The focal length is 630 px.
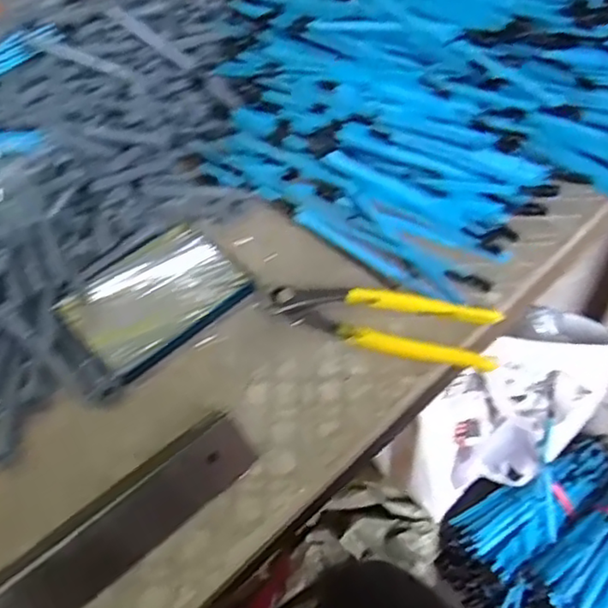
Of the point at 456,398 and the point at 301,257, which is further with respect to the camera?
the point at 456,398

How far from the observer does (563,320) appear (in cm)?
81.0

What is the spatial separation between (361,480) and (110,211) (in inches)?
24.00

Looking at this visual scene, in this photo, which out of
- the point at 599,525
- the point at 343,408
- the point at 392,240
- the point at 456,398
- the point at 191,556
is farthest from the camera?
the point at 599,525

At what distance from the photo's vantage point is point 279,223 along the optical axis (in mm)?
524

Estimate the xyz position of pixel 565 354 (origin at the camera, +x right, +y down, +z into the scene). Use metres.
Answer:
(0.315, 0.061, 0.760)

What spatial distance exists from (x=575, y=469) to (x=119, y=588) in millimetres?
793

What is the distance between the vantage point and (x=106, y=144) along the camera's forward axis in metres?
0.557

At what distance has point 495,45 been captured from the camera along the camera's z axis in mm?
539

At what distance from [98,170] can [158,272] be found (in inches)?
4.57

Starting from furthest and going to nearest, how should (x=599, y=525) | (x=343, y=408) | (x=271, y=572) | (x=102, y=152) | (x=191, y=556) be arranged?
(x=271, y=572)
(x=599, y=525)
(x=102, y=152)
(x=343, y=408)
(x=191, y=556)

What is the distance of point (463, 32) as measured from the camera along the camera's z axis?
0.519 m

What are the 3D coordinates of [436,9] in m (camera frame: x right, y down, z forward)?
(0.115, -0.256, 0.550)

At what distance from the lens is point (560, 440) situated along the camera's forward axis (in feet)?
2.681

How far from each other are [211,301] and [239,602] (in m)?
0.757

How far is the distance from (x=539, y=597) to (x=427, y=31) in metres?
0.747

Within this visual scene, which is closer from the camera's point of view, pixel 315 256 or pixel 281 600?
pixel 315 256

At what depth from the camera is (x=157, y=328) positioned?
0.461 meters

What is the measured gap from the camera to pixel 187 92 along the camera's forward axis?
611 millimetres

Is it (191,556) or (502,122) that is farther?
(502,122)

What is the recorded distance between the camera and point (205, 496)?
1.232ft

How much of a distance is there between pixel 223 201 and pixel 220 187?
0.49 inches

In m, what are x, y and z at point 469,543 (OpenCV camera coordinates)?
(0.241, 0.348, 0.917)
